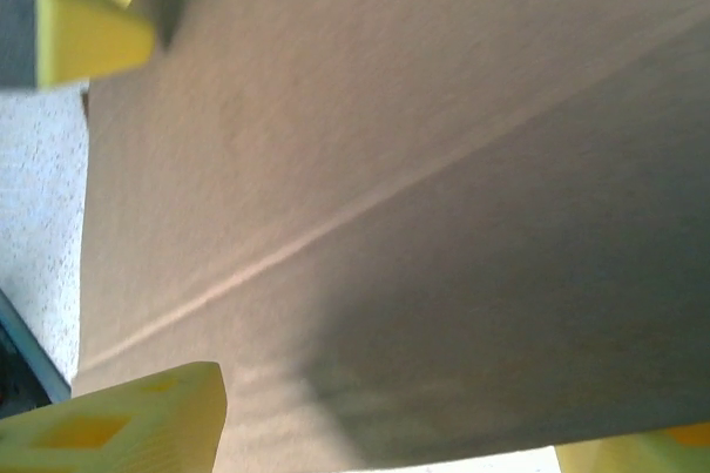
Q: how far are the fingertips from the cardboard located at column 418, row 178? Roughly 43 millimeters
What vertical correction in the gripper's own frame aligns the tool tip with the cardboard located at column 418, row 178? Up by 36 millimeters
